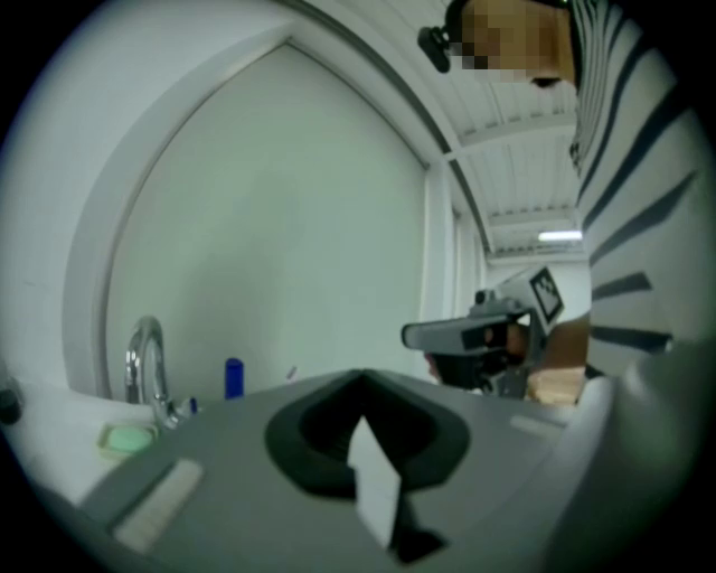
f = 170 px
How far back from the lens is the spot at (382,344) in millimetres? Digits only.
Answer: 874
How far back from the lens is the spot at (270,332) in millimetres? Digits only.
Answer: 482
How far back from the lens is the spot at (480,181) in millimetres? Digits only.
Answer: 1690
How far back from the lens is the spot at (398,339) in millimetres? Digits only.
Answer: 992
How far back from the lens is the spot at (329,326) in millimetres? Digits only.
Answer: 642
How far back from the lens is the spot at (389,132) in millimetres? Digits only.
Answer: 1024
